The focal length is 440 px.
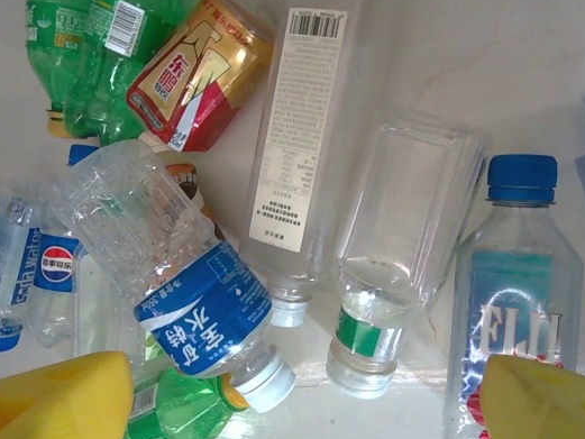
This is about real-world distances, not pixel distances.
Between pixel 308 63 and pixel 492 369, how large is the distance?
18.0 centimetres

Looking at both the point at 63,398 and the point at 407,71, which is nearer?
the point at 63,398

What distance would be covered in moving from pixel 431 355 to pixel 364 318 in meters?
0.062

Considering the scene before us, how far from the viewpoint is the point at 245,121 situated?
1.025 feet

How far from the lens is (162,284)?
218mm

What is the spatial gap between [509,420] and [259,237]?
0.584ft

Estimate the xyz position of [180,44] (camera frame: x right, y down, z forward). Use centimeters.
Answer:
(-6.7, -10.4, 26.2)

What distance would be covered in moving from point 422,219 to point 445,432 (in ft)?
0.379

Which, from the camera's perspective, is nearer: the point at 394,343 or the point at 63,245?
the point at 394,343

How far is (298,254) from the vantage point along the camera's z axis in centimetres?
23.9

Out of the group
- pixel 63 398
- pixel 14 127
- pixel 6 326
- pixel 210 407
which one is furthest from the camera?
pixel 14 127

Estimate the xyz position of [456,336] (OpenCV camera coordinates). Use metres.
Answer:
(0.084, 0.059, 0.223)

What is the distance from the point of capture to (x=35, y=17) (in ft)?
1.034

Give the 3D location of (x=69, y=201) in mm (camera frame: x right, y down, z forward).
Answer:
(-112, -9, 222)

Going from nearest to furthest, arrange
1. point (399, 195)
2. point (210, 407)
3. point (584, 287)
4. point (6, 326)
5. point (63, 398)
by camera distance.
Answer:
point (63, 398)
point (399, 195)
point (584, 287)
point (210, 407)
point (6, 326)

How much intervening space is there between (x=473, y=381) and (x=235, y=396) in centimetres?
14.6

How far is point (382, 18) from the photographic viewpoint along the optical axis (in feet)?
0.764

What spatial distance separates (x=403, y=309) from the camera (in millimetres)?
225

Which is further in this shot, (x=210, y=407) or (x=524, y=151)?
(x=210, y=407)

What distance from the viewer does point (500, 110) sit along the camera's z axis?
9.46 inches

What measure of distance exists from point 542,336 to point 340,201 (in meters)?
0.115

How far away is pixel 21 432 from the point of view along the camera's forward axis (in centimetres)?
6.2

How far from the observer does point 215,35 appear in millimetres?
253
